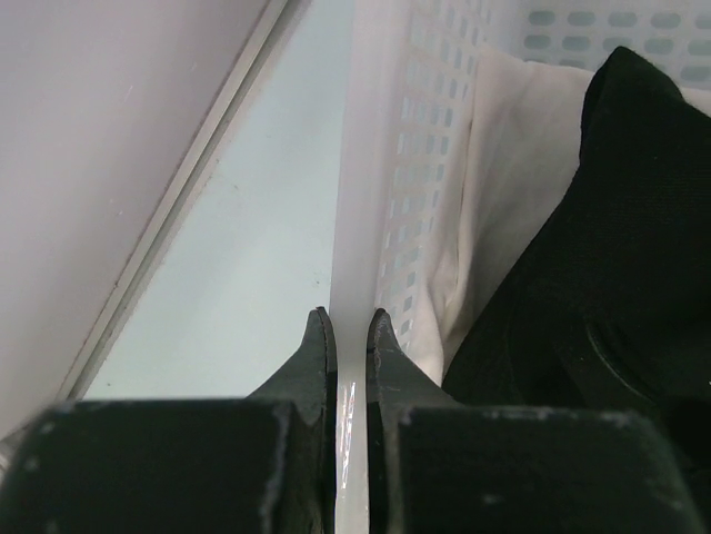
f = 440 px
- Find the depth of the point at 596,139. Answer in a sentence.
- The point at 596,139 sits about 19.0 cm away.
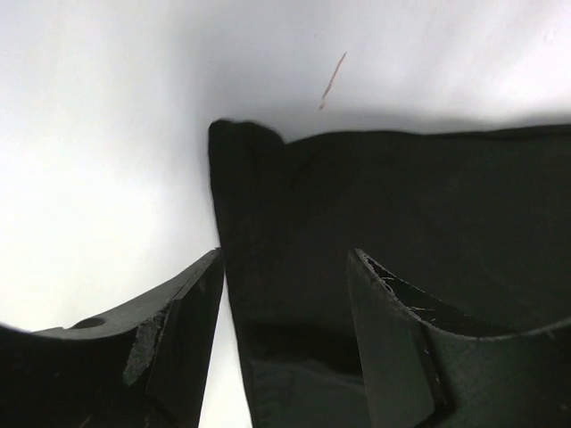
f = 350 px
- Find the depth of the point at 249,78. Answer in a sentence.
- The point at 249,78 sits about 15.1 cm away.
